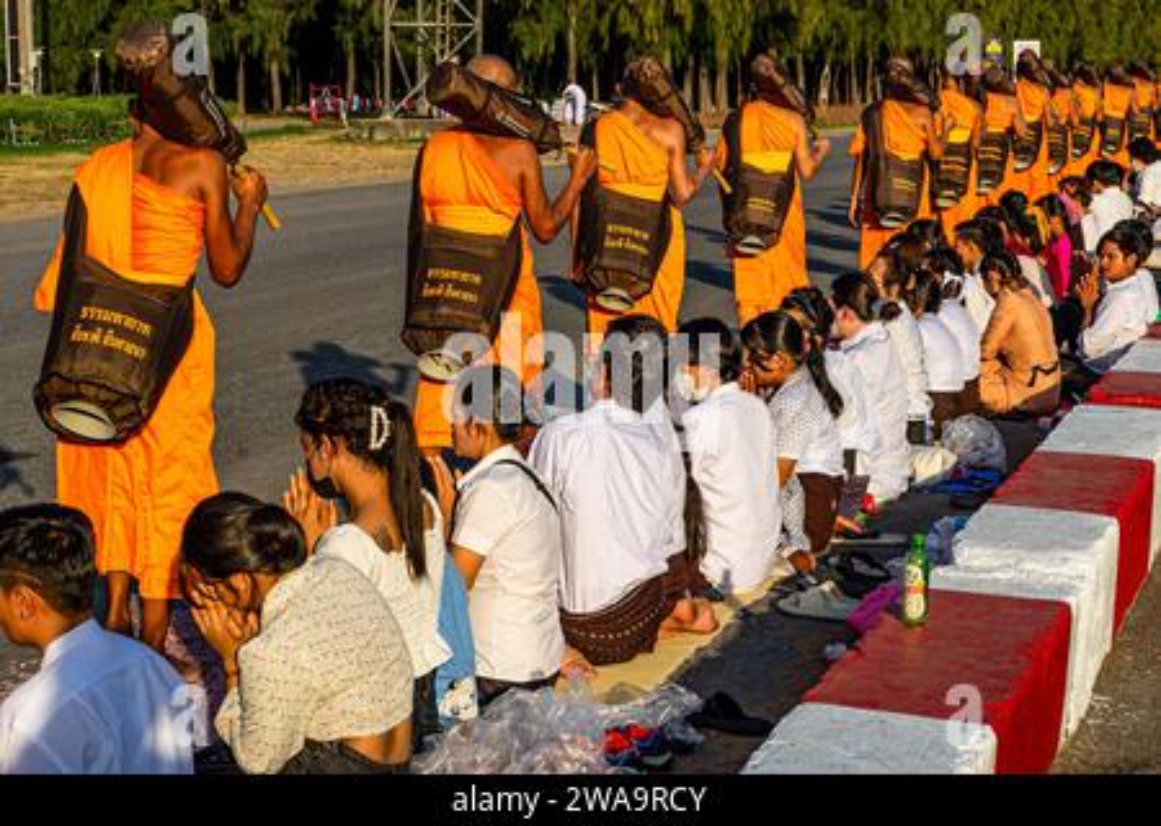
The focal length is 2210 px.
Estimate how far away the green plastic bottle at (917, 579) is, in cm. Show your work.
Edges: (918, 533), (913, 624)
True size ~ 25.2 cm
Apparent size = sqrt((918 - 913)**2 + (624 - 533)**2) = 91 px
Depth = focal length * true size / apparent size = 2210 * 25.2 / 91 = 612.0 cm
